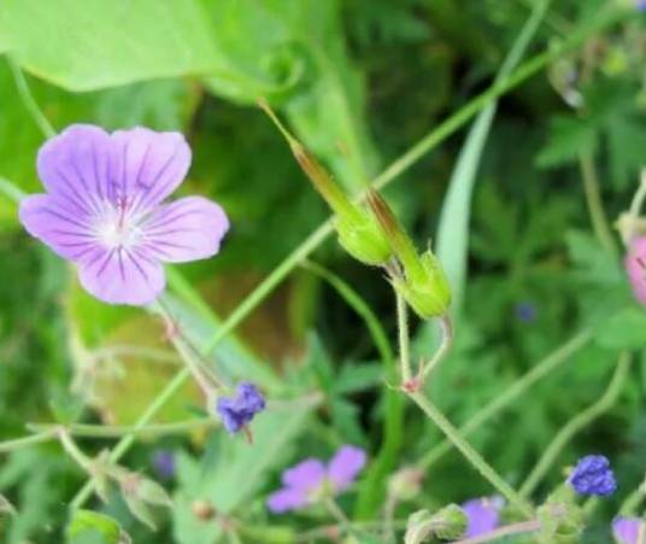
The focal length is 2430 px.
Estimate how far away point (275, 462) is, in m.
0.43
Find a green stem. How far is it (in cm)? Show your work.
Position in the image: (327, 227)
Edge pixels: (76, 497), (626, 15)
Apparent span = sqrt((626 - 76)^2 + (497 - 15)^2) = 731 px
True span ≈ 12.9 cm
Depth = focal length * true span / apparent span = 2430 * 12.9 / 731 = 42.9 cm
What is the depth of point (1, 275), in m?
0.53
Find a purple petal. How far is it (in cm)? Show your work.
Position in the image: (77, 167)
Edge pixels: (75, 124), (81, 209)
Apparent span = sqrt((81 - 75)^2 + (209 - 124)^2) = 85 px
True span ≈ 1.2 cm
Depth = focal length * true span / apparent span = 2430 * 1.2 / 85 = 34.3 cm
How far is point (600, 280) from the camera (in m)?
0.45
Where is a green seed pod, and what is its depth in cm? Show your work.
Position in the image: (341, 205)
Edge pixels: (262, 100), (382, 263)
Apparent span = sqrt((382 - 262)^2 + (263 - 100)^2) = 202 px
True span ≈ 2.6 cm
Depth = focal length * true span / apparent span = 2430 * 2.6 / 202 = 31.3 cm
